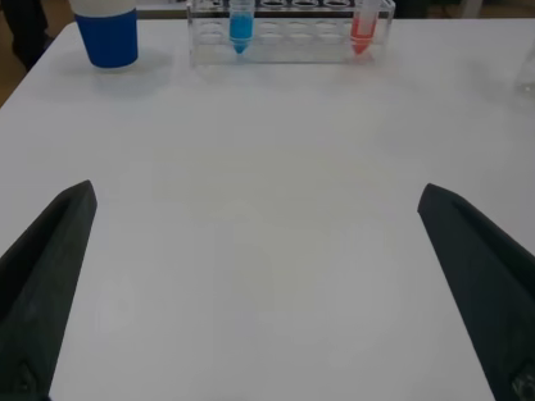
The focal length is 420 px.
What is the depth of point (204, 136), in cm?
39.9
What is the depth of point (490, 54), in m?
0.54
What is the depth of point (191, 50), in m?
0.50
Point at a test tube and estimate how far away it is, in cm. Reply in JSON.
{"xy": [241, 27], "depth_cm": 48.5}
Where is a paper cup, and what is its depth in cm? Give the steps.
Location: (101, 1)
Edge pixels: (77, 25), (136, 25)
Size in pixels = 136 - 77 = 59 px
Real size ≈ 6.5 cm
Distance = focal length · real size / size in pixels = 420 · 6.5 / 59 = 46.3 cm
